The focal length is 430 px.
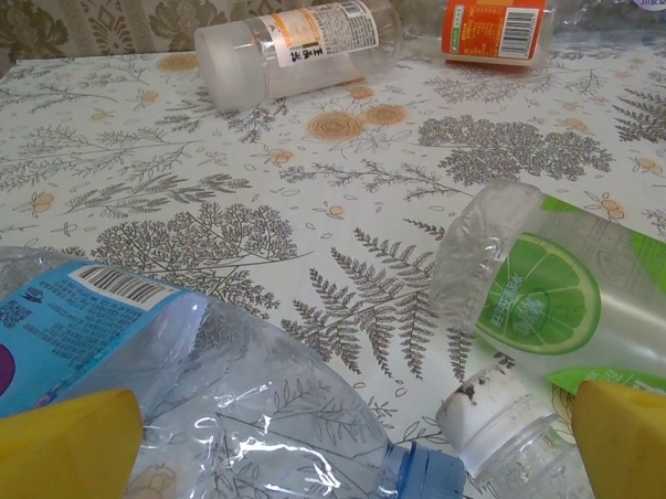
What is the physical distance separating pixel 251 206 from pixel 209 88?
0.12 meters

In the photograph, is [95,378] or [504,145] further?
[504,145]

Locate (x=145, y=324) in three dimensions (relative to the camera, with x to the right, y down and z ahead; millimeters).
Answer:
(-65, 26, 151)

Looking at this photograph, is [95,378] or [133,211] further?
[133,211]

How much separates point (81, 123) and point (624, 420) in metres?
0.37

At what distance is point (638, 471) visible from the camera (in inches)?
2.82

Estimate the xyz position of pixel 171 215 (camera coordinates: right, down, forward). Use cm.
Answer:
(-9.2, -1.9, 24.9)

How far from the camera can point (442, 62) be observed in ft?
1.28

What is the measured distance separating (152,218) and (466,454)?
0.666 feet

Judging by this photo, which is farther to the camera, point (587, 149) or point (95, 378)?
point (587, 149)

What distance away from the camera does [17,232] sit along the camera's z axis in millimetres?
242

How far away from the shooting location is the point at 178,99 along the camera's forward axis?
34.5 cm

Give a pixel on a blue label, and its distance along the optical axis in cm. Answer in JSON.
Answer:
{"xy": [78, 329], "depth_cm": 14.3}

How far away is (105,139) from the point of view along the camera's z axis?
1.004 ft

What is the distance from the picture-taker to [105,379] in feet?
0.45

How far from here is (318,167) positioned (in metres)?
0.28

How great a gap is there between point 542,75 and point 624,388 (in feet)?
1.19

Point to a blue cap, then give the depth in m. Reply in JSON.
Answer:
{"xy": [430, 481], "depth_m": 0.109}

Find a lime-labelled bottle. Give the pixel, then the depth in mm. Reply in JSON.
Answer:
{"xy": [551, 299], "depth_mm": 142}

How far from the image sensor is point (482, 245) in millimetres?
157
